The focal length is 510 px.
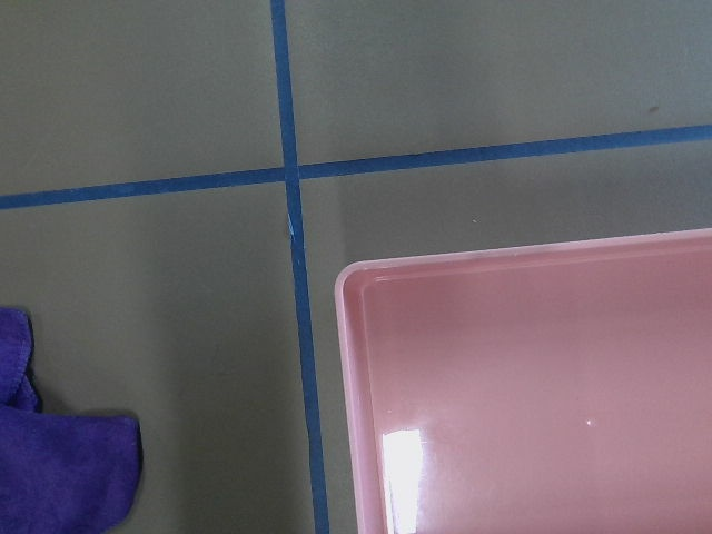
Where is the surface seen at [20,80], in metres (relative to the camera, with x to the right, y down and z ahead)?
(-0.251, -0.138, 0.381)

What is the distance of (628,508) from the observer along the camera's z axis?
354 millimetres

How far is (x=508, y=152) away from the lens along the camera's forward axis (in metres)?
0.366

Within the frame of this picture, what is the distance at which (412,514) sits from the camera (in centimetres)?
36.1

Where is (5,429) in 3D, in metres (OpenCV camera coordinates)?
(-0.237, 0.111, 0.344)

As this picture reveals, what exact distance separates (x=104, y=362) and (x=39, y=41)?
0.243m

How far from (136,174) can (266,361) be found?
0.167 metres

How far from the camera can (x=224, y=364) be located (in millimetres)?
372

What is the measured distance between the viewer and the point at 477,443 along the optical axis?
1.182 ft

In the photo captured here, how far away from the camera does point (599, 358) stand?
1.172 ft

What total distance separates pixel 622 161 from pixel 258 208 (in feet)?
0.855

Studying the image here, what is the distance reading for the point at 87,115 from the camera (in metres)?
0.379

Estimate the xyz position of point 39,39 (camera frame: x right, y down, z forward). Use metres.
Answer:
(-0.237, -0.168, 0.381)

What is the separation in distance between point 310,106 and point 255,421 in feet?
0.757

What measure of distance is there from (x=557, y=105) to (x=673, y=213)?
0.364 ft

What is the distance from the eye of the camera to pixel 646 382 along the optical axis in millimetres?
355

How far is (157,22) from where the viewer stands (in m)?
0.378

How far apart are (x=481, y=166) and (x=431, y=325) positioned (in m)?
0.119
